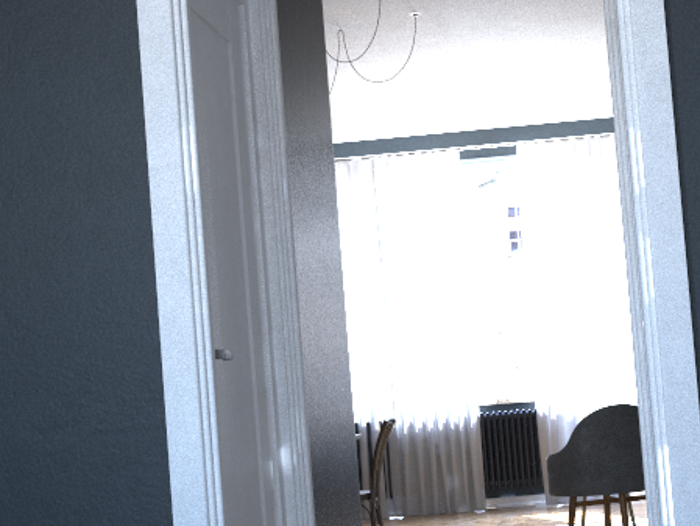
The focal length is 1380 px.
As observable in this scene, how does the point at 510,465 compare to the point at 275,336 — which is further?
the point at 510,465

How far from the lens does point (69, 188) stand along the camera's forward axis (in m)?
3.23

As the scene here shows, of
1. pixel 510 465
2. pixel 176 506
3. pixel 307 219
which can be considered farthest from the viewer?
pixel 510 465

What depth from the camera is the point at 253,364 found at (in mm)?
3887

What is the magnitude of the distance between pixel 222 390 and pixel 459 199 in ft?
23.6

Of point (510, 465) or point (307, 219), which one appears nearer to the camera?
point (307, 219)

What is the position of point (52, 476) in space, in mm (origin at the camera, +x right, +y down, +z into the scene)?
(-665, 482, 3189)

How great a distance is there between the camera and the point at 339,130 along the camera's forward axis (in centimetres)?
1079

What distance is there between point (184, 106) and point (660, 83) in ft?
3.49

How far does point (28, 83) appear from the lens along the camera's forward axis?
3271mm

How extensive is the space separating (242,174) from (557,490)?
370cm

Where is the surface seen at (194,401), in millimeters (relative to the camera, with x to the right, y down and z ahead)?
(-343, 309, 3114)

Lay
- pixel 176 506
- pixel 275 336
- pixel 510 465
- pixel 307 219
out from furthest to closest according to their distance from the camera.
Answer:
pixel 510 465, pixel 307 219, pixel 275 336, pixel 176 506

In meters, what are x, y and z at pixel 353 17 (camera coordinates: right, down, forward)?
(0.02, -1.32, 7.60)

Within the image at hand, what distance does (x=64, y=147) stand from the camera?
3243mm

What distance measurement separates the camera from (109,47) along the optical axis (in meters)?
3.24

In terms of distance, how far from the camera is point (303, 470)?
4.04 m

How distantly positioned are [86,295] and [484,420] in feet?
24.8

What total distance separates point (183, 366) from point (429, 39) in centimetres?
533

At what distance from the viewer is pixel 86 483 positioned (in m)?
3.17

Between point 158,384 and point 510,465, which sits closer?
point 158,384

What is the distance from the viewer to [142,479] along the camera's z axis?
3.15 m

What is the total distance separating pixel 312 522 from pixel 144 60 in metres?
1.51
